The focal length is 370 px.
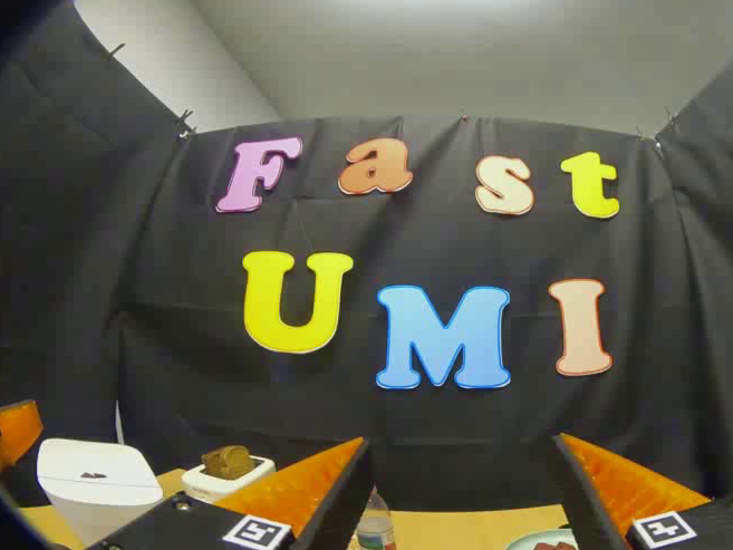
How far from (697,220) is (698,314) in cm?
35.8

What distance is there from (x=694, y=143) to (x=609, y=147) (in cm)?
33.7

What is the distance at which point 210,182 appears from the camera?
1.163 metres

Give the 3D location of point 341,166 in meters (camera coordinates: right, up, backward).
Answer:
(-0.094, 0.396, -1.129)

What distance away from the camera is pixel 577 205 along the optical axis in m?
0.945

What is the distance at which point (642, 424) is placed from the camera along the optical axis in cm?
66.2

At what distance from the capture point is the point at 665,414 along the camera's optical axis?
633 mm

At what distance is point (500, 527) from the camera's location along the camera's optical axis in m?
0.528

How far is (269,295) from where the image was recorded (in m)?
1.024

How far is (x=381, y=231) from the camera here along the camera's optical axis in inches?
41.00

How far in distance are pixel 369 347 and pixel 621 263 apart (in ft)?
2.542

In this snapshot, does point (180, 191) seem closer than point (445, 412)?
No

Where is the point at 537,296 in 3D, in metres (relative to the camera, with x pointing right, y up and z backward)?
(0.455, -0.064, -0.887)

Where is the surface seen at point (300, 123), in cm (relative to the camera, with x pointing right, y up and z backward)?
(-27.1, 61.5, -118.8)

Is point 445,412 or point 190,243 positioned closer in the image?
point 445,412

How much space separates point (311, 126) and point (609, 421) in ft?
4.652

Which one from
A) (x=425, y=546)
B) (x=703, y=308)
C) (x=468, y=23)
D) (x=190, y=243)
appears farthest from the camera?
(x=468, y=23)

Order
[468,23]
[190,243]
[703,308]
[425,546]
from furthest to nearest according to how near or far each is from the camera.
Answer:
1. [468,23]
2. [190,243]
3. [703,308]
4. [425,546]

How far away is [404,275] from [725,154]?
111.3 cm

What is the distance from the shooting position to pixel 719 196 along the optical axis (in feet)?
2.139

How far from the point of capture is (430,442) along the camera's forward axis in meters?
0.829

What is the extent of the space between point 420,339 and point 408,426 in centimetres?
26.5

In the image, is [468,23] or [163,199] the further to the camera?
[468,23]
